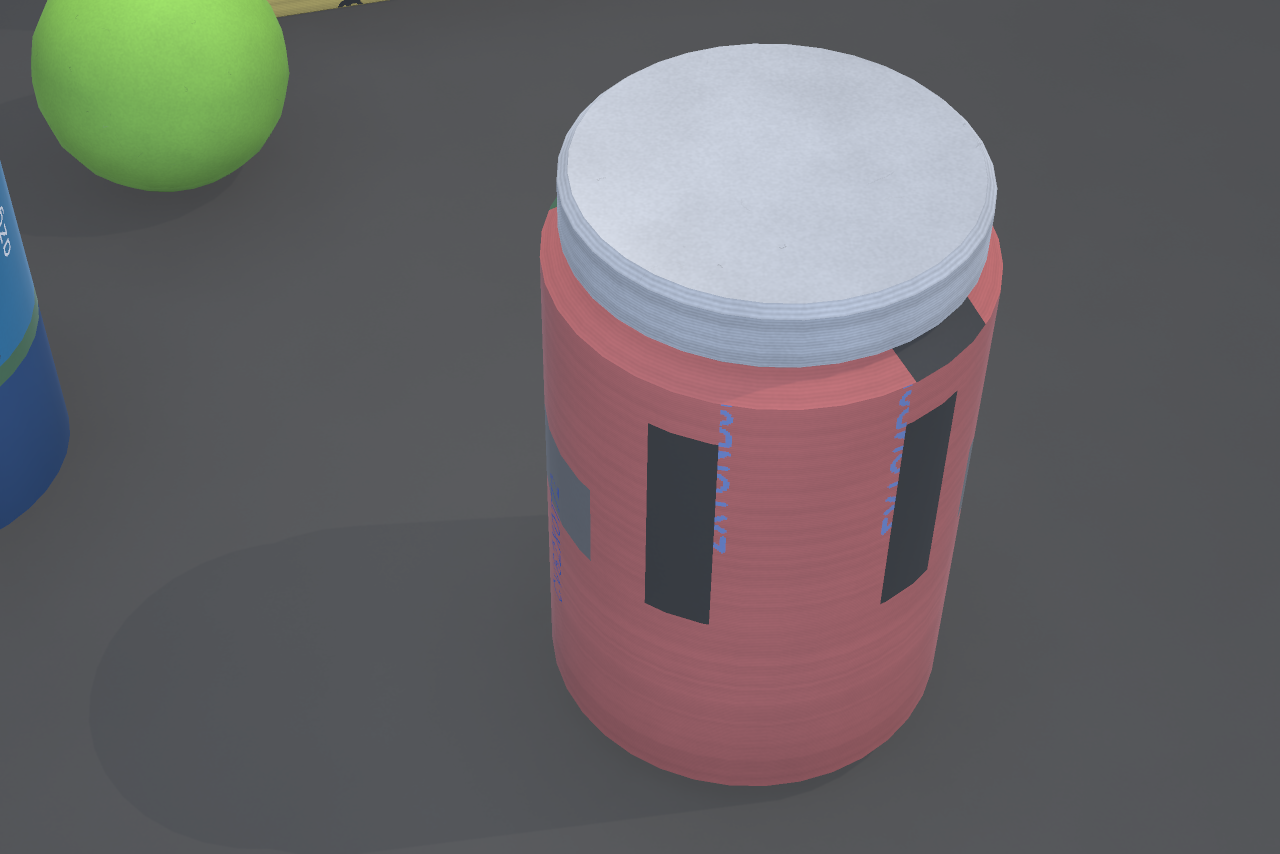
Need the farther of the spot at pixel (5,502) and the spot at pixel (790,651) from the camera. The spot at pixel (5,502)
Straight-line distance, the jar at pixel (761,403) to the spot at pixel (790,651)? 69mm
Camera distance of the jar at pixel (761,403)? 353mm
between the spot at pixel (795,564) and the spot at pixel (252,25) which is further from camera The spot at pixel (252,25)
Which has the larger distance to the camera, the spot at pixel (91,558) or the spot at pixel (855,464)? The spot at pixel (91,558)
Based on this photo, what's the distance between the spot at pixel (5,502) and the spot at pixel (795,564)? 211mm
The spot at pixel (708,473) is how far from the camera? 367mm
